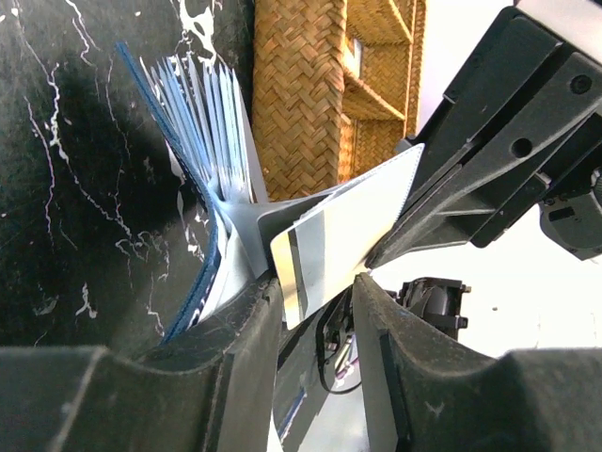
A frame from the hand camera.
What is the depth value of pixel (148, 180)? In millimetres, please.

195 mm

closer to camera: pixel (183, 60) or pixel (264, 33)?

pixel (183, 60)

I want to know how far pixel (78, 106) is from the camera. In millimetres, please.

158 mm

Estimate how far from the lens pixel (275, 61) is. In millimetres, please.

256 mm

Compare pixel (84, 50) with pixel (359, 21): which one is closer to the camera?

pixel (84, 50)

how far is it pixel (84, 50) to pixel (78, 106)
In millimetres, please.

21 mm

